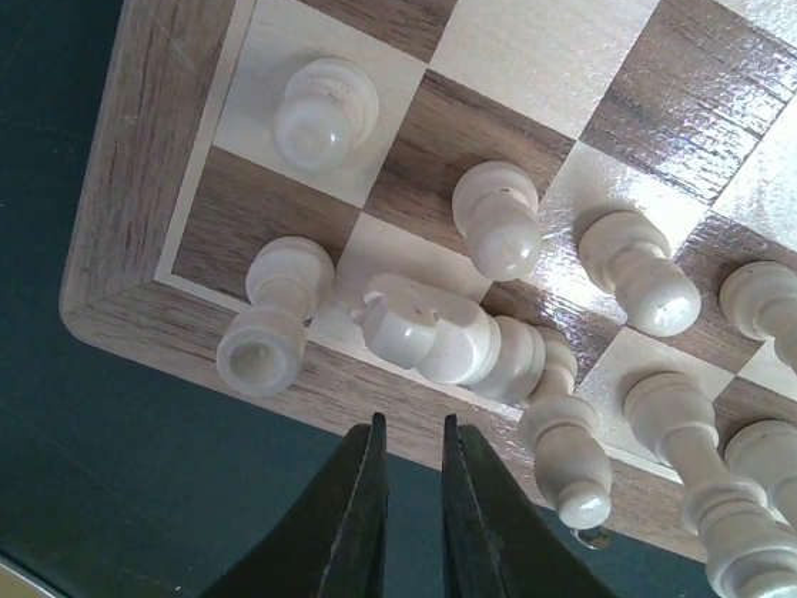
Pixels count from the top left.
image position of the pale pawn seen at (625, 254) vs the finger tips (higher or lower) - Higher
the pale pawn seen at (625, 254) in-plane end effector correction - Right by 3.7 cm and up by 2.9 cm
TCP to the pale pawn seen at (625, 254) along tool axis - 1.9 cm
